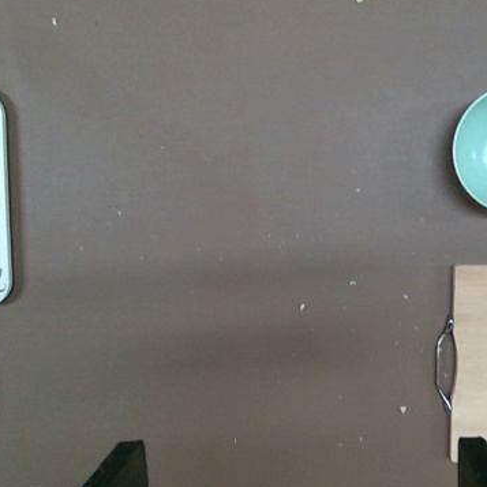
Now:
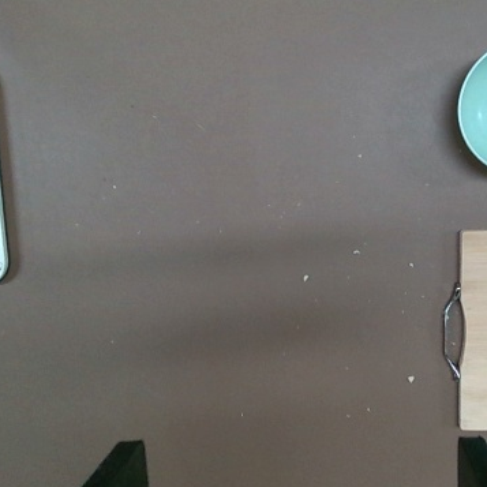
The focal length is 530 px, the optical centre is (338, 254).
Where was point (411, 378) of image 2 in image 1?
[403, 409]
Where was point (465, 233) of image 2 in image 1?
[459, 268]
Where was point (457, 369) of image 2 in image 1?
[449, 400]
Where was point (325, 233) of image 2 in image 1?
[322, 264]
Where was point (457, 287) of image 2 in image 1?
[450, 319]
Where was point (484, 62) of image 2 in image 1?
[479, 104]
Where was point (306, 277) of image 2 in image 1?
[302, 306]
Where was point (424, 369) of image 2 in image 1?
[416, 400]
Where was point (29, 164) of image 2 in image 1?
[38, 189]
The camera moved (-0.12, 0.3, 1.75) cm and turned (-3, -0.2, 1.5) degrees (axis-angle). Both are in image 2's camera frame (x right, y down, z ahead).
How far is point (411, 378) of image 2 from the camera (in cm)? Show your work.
In image 1: (403, 409)
Lens distortion: small
With the camera's turn undone = (403, 409) rotated by (3, 0.2, -1.5) degrees = (408, 378)
Disparity in x = 408 - 411 = -3 px, too small to triangulate
Depth by eye ≈ 62.5 cm
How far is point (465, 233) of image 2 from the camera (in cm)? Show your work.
In image 1: (459, 268)
Lens distortion: small
With the camera's turn undone = (459, 268) rotated by (3, 0.2, -1.5) degrees = (461, 237)
Disparity in x = 461 - 465 = -4 px, too small to triangulate
Depth by eye ≈ 58.1 cm
